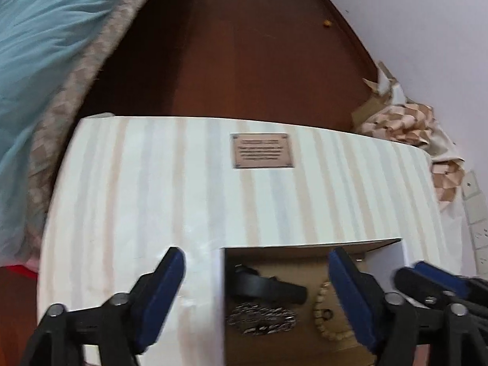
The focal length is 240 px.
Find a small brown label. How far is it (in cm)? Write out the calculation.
Pixel: (254, 149)
Edge pixels: (233, 151), (290, 149)
Apparent size = sqrt((290 - 233)^2 + (151 - 149)^2) = 57 px
True size ≈ 7.2 cm
Depth = focal length * true size / apparent size = 240 * 7.2 / 57 = 30.3 cm
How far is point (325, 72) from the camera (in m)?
1.089
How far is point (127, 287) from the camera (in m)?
0.212
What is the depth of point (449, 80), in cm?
61.8
